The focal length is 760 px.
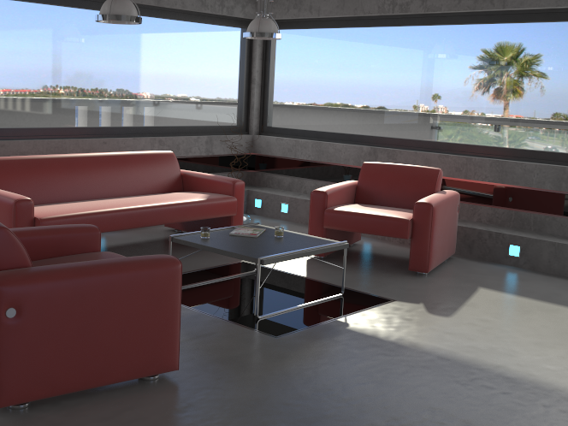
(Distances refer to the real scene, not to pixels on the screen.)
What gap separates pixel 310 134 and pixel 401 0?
2026mm

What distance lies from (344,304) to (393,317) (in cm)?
43

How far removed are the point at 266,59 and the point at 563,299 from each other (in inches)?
202

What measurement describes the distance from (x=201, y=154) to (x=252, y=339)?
4.80 metres

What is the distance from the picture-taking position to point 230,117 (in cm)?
985

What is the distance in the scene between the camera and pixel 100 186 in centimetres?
716

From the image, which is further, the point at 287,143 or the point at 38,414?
the point at 287,143

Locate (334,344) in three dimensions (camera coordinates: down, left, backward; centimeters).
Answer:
(83, -31, -486)

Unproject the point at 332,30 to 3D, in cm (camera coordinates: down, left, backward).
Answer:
(-223, -58, -927)

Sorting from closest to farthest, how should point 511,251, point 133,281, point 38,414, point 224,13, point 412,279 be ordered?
point 38,414, point 133,281, point 412,279, point 511,251, point 224,13

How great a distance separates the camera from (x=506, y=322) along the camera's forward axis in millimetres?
5593

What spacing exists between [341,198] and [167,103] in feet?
9.06

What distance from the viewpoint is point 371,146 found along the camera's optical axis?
8893 mm

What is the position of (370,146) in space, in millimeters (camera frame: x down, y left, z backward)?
(-771, -1002, -8888)

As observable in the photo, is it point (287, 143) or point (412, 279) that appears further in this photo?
point (287, 143)

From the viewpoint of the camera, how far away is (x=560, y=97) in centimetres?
760

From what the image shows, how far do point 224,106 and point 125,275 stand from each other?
20.2ft

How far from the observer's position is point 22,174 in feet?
21.5

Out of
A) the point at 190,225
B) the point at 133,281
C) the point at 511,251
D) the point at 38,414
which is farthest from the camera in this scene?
the point at 190,225

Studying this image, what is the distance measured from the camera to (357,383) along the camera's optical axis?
13.9 feet

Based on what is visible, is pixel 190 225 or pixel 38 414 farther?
pixel 190 225

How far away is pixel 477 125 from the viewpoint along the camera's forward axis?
8.18 metres

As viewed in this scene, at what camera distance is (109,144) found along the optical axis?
8.24m
